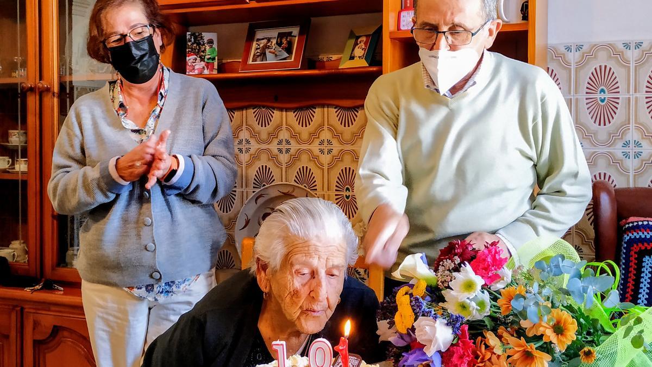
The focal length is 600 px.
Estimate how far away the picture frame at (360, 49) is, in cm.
207.4
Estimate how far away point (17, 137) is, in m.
2.40
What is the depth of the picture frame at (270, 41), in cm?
217.8
